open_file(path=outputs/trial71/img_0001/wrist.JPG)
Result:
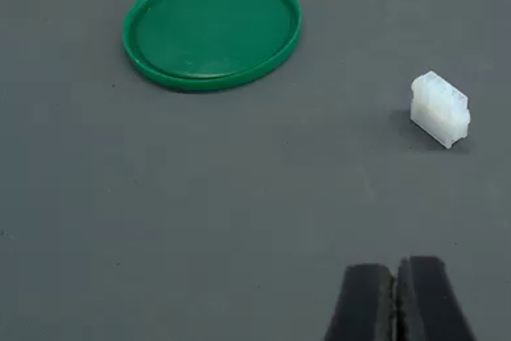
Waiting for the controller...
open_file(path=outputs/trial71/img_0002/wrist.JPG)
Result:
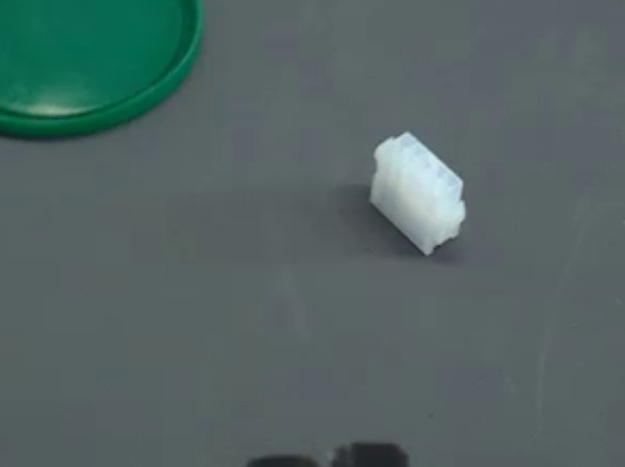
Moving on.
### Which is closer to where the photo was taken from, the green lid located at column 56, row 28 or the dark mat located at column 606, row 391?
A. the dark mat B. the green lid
A

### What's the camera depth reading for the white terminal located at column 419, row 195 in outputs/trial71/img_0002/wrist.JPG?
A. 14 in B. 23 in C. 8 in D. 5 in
A

